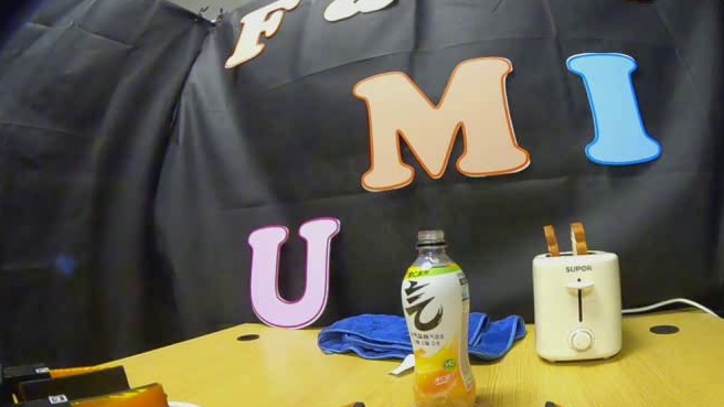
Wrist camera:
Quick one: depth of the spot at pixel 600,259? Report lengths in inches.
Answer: Depth: 14.8 in.
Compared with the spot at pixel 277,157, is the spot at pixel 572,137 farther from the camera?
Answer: no
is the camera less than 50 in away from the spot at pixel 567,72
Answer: yes
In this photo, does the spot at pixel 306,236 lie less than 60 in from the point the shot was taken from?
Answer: yes
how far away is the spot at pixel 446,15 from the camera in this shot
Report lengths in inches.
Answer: Roughly 30.6 in from the viewpoint.
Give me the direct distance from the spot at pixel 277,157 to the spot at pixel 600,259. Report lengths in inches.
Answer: About 33.0 in.
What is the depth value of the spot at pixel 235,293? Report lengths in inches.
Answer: It's about 37.9 in away.
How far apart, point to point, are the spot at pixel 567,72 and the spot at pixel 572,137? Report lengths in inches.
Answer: ~7.1 in
